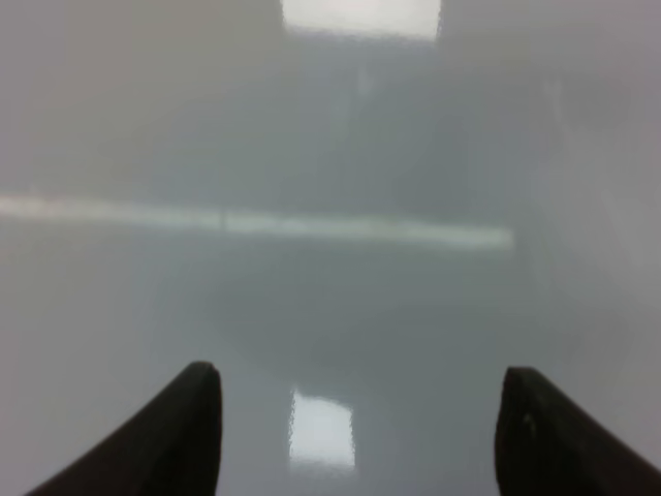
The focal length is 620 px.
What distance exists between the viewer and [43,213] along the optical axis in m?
0.29

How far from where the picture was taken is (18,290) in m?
0.29

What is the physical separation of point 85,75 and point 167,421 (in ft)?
0.82

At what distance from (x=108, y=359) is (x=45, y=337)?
0.03 m

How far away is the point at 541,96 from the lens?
0.959ft

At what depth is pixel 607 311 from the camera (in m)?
0.28

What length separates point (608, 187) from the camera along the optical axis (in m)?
0.29

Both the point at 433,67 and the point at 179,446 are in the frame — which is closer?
the point at 179,446

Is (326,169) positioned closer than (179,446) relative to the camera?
No

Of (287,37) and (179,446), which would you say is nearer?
(179,446)

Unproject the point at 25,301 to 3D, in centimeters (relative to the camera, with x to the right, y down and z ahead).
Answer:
(-14.1, 2.2, 28.8)

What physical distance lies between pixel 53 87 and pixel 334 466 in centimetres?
21.9

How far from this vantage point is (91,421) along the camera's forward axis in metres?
0.28

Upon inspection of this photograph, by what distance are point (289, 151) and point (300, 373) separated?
0.335ft

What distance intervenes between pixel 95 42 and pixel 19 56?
0.04 m

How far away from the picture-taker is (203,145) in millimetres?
294

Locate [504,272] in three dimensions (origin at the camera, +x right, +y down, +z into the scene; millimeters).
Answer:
(76, 9, 282)

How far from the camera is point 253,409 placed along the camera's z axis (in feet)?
0.91

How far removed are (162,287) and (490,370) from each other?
15.1cm

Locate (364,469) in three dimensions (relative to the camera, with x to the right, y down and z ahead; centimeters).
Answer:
(1.2, 9.4, 27.3)

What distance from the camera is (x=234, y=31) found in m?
0.30
